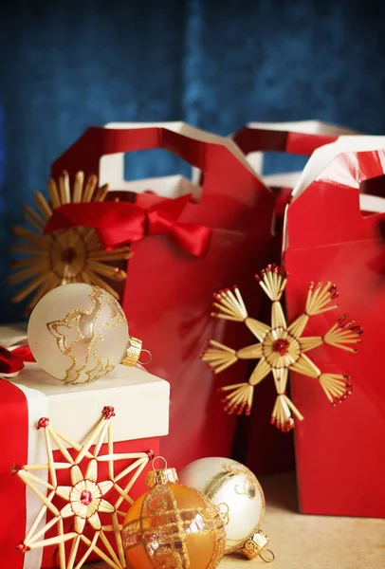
The pearl white bauble at pixel 78,333 is roughly 56 millimetres across.
The real-world width of the ornament metal cap at pixel 160,474 is close to 16 millimetres.
Physically, the red satin ribbon at pixel 134,222 is about 98 millimetres in length.
A ruler laid along the red gift bag with handle at pixel 281,189 would read about 242 millimetres.
To fit around the large straw starburst ornament at pixel 280,346, the fingers should spread 100 millimetres.
The red satin ribbon at pixel 134,222 lies at roughly 761 millimetres from the camera.
